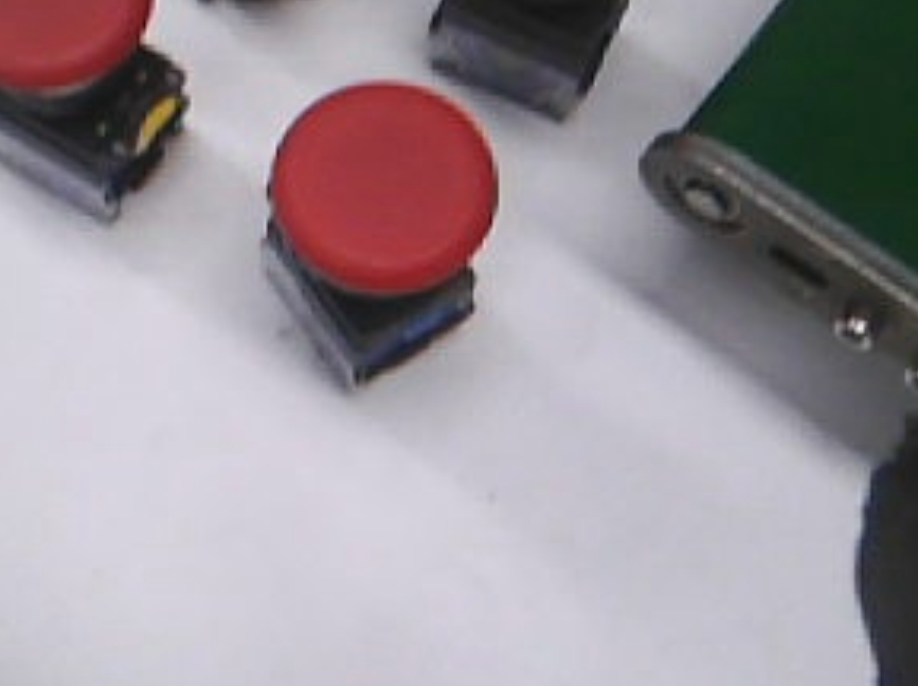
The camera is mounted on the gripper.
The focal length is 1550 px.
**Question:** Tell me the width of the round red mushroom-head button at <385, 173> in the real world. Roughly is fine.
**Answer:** 0.04 m

